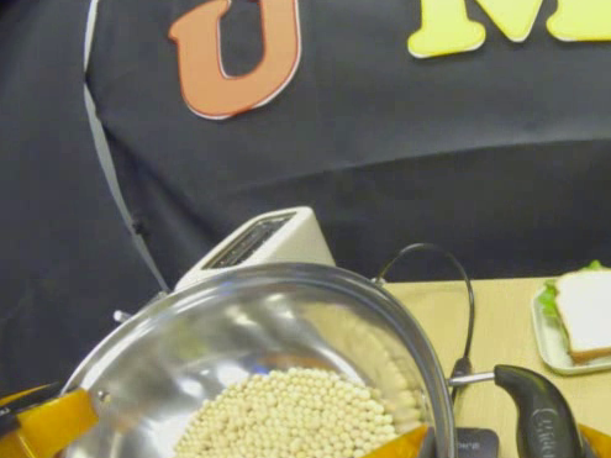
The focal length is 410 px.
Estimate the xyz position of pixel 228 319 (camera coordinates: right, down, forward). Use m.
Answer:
(-0.059, 0.068, 0.277)

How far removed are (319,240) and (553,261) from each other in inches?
15.18

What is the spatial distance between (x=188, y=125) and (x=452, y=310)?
623 millimetres

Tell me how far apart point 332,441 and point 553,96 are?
0.557 metres

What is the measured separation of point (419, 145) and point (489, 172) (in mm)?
120

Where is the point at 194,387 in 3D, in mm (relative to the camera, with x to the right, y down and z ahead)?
(-95, 121, 270)

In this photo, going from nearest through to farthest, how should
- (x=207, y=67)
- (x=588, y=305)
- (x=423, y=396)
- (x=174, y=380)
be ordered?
(x=423, y=396)
(x=174, y=380)
(x=588, y=305)
(x=207, y=67)

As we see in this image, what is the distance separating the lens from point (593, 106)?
1.447 ft

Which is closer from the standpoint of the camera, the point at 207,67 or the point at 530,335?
the point at 530,335

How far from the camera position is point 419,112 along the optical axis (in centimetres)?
56.6

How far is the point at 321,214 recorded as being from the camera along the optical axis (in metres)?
0.721

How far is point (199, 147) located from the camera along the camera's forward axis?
76.1cm

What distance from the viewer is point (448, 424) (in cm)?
11.0

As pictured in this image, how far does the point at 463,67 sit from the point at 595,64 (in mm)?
194

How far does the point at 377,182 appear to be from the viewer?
64.6 centimetres

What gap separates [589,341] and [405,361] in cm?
26.6

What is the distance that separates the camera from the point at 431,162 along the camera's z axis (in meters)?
0.590

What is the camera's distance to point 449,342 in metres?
0.429

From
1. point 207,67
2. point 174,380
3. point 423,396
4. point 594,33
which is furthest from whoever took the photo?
point 207,67

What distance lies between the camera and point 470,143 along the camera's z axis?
0.552 metres

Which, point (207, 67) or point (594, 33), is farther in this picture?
point (207, 67)

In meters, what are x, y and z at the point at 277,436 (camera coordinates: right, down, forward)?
(-0.029, 0.132, 0.209)

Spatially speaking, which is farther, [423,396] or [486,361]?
[486,361]
